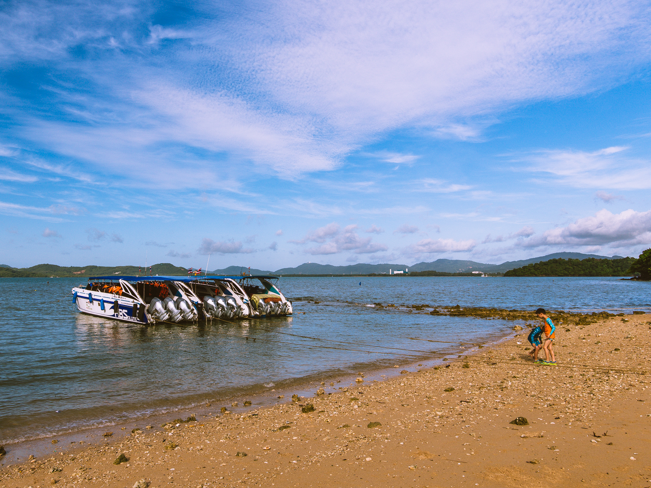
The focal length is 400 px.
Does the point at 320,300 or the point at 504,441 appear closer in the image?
the point at 504,441

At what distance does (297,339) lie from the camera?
23.9 m

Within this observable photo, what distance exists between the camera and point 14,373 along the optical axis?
14.4 metres

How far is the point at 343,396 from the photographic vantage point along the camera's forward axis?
11.1m

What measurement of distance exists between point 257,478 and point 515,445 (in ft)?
14.0

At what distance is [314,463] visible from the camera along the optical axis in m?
6.57

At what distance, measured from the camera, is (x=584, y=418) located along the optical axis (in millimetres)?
8025

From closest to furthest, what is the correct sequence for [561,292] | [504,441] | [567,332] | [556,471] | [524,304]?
[556,471] < [504,441] < [567,332] < [524,304] < [561,292]

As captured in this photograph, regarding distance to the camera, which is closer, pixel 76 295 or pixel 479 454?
pixel 479 454

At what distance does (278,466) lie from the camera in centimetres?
650

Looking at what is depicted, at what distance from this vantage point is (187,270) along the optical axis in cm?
3169

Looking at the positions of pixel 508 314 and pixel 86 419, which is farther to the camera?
pixel 508 314

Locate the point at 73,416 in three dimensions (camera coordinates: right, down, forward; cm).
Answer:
(-633, 435, 996)

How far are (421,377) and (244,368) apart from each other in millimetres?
6821

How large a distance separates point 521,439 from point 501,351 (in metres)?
11.5

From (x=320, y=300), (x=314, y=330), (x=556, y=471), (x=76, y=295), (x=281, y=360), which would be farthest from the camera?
(x=320, y=300)

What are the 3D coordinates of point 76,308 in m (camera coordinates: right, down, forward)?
(-27.39, 7.25, 43.73)

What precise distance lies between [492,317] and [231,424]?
3084 centimetres

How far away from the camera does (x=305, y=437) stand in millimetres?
7859

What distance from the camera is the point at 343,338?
24.0 meters

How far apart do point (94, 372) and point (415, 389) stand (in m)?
11.7

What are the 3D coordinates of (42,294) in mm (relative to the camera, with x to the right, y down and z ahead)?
(-52909, 9551, 74059)

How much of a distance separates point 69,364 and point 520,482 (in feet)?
55.8
